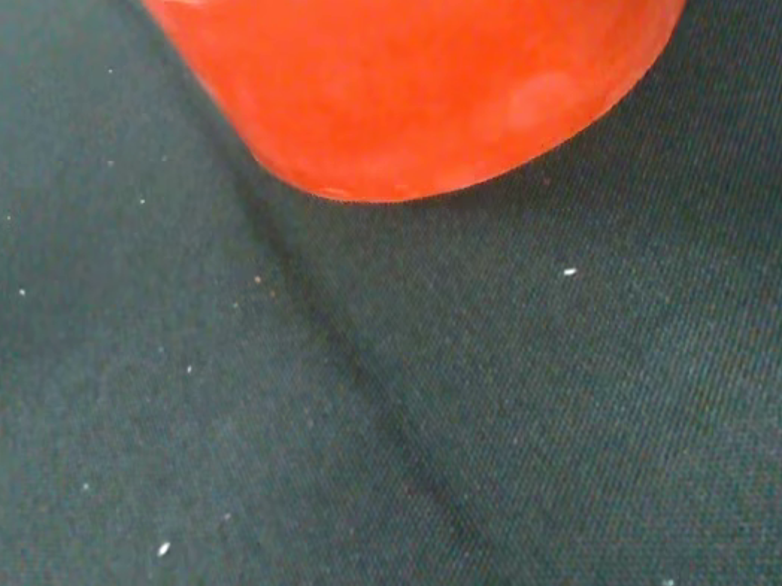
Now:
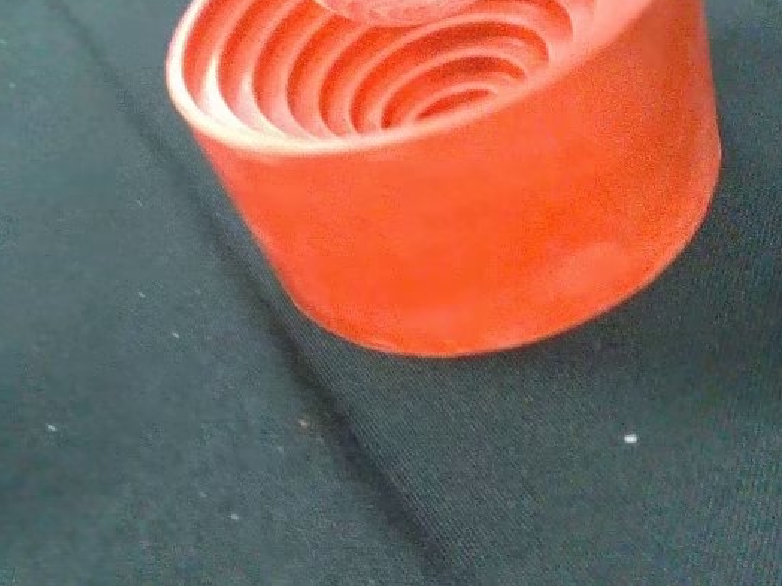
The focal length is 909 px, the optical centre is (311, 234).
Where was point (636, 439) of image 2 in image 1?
[575, 271]
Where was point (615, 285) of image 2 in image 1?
[567, 119]
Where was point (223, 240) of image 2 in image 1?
[187, 102]
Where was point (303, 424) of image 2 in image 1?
[258, 280]
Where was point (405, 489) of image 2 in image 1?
[350, 334]
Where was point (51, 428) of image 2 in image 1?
[22, 294]
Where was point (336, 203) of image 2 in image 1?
[262, 43]
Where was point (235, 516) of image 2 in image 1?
[189, 369]
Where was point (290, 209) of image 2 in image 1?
[221, 54]
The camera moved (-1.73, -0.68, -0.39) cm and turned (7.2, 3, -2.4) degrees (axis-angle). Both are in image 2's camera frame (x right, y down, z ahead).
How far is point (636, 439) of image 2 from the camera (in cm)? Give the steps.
In image 1: (575, 271)
Lens distortion: small
With the camera's turn undone = (575, 271) rotated by (-7.2, -3, 2.4) degrees = (523, 395)
Disparity in x = 523 − 636 = -113 px
Pixels from centre = 523 − 311 = 212 px
Depth = (focal length × move right − pixels from centre × move ahead) ÷ disparity = (909 × (-1.73) − 212 × (-0.39)) ÷ (-113) = (-1572.57 − (-82.68)) ÷ (-113) = -1489.89 ÷ (-113) = 13.2 cm
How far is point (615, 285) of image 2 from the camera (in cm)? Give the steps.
In image 1: (567, 119)
Lens distortion: small
With the camera's turn undone = (567, 119) rotated by (-7.2, -3, 2.4) degrees = (517, 244)
Disparity in x = 517 − 615 = -98 px
Pixels from centre = 517 − 311 = 206 px
Depth = (focal length × move right − pixels from centre × move ahead) ÷ disparity = (909 × (-1.73) − 206 × (-0.39)) ÷ (-98) = (-1572.57 − (-80.34)) ÷ (-98) = -1492.23 ÷ (-98) = 15.2 cm
